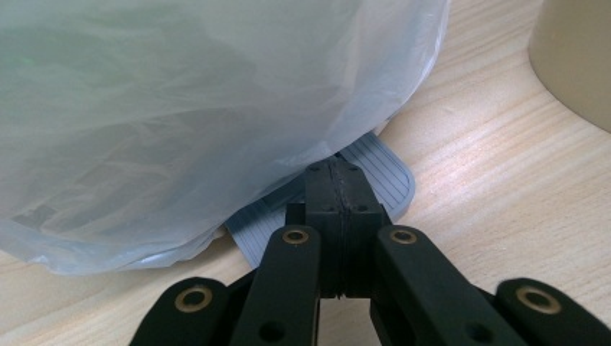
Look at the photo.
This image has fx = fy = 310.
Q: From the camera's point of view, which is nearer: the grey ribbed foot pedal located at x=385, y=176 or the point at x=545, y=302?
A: The point at x=545, y=302 is the nearer one.
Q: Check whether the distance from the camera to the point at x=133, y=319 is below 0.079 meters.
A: Nope.
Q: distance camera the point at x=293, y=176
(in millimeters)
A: Looks like 94 millimeters.
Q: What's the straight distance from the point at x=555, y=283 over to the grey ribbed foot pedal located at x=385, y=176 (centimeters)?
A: Around 6.2 centimeters.
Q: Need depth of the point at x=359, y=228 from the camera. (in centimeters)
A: 7.4 centimeters, roughly.
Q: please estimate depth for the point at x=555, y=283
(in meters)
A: Around 0.097 meters.
